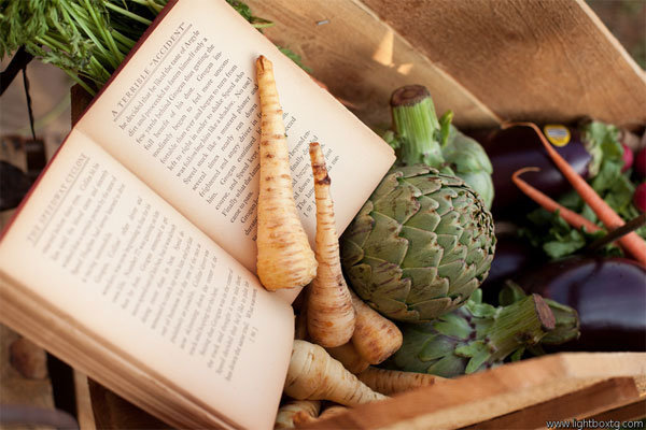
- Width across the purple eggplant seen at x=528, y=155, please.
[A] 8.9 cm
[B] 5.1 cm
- [A]
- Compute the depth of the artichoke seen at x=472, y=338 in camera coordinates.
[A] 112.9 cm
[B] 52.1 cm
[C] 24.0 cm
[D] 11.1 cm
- [B]
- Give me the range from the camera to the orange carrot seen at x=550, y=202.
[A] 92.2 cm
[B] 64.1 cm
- [B]
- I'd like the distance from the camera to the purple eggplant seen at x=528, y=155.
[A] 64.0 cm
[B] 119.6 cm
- [A]
